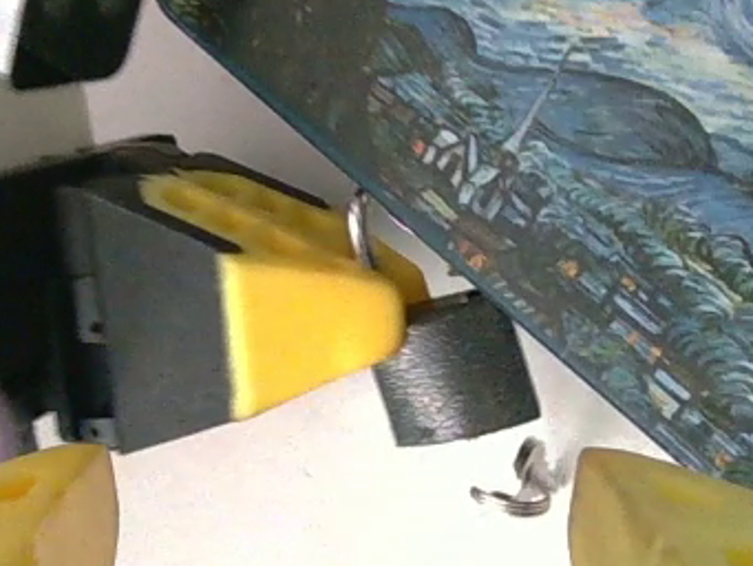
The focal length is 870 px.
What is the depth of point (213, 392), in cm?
17.4
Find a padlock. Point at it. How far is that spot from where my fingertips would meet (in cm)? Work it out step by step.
Where the fingertips would meet: at (344, 489), depth ≈ 9.4 cm
Padlock: at (451, 370), depth ≈ 17.6 cm
Ahead = object depth - fingertip depth = 17.6 - 9.4 = 8.2 cm
Right of the fingertips ≈ 2.3 cm
Down from the fingertips ≈ 0.5 cm
Total distance = √(ahead² + right² + down²) = √(8.2² + 2.3² + 0.5²) = 8.5 cm
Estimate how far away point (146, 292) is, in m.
0.177
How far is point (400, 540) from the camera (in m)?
0.260
